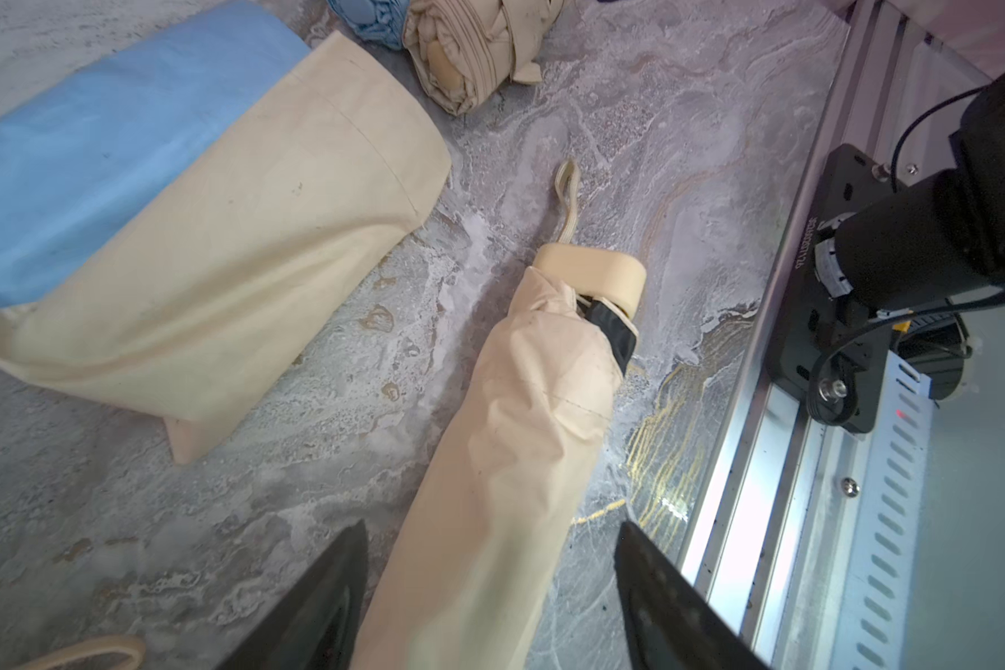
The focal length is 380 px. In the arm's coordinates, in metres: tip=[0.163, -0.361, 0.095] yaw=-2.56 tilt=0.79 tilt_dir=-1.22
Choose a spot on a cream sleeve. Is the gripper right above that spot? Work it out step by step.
Cream sleeve: pixel (499, 463)
Going straight down, the gripper lands at: (468, 518)
Gap right in the image ~ 0.012 m
Gap up in the image ~ 0.016 m
Image right, in the arm's axes = (cos(yaw), sin(yaw)) = (cos(-2.56), sin(-2.56)) = (-0.836, -0.549)
Image up, in the arm's axes = (-sin(yaw), cos(yaw)) = (0.549, -0.836)
Move = gap right * image right + gap up * image up = 0.012 * (-0.836, -0.549) + 0.016 * (0.549, -0.836) = (-0.001, -0.020) m
Goal = tip + move = (0.163, -0.361) + (-0.001, -0.020) = (0.162, -0.381) m
Length of the move = sqrt((-0.001)**2 + (-0.020)**2) = 0.02002 m
Lined up (within 0.02 m)? 0.02002 >= 0.02, so no
